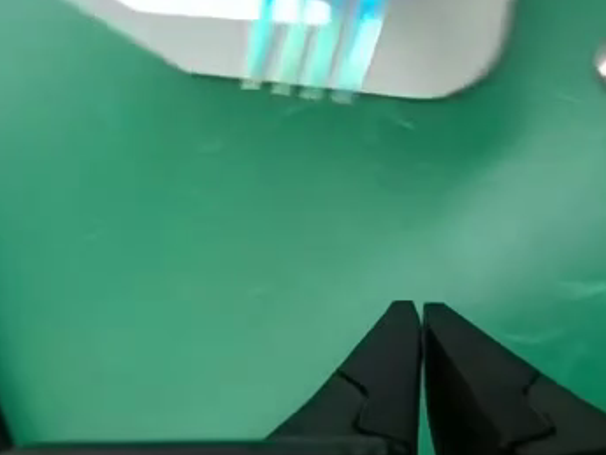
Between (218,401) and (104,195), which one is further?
(104,195)

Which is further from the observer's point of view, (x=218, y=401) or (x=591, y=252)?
(x=218, y=401)

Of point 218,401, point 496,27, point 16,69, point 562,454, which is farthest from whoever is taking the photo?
point 16,69

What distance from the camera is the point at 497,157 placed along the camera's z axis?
0.171m

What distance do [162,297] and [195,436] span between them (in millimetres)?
47

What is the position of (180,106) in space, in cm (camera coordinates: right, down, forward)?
(-4.4, -4.4, 21.4)

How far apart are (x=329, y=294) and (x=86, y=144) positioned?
11.3 cm

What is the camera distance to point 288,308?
0.185 metres

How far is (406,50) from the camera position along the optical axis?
0.456 ft

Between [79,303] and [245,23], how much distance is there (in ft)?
0.400

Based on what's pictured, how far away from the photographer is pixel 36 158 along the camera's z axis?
231mm

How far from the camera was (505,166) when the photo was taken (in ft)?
0.556

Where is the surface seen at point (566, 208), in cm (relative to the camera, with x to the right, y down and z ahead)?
(7.8, -0.6, 16.1)

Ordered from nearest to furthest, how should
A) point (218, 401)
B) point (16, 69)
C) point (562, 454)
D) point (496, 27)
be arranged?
point (562, 454) → point (496, 27) → point (218, 401) → point (16, 69)

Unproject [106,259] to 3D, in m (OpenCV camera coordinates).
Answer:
(-0.069, 0.011, 0.212)

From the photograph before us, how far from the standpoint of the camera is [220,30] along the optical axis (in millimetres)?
152

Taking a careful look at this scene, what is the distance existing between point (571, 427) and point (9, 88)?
24.7 cm

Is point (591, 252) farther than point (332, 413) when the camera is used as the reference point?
Yes

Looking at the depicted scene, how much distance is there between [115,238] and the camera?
21.2cm

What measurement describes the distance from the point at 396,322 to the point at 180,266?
122 millimetres

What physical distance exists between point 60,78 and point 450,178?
6.28 inches

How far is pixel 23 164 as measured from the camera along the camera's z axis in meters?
0.232

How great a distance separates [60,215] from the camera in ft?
0.728
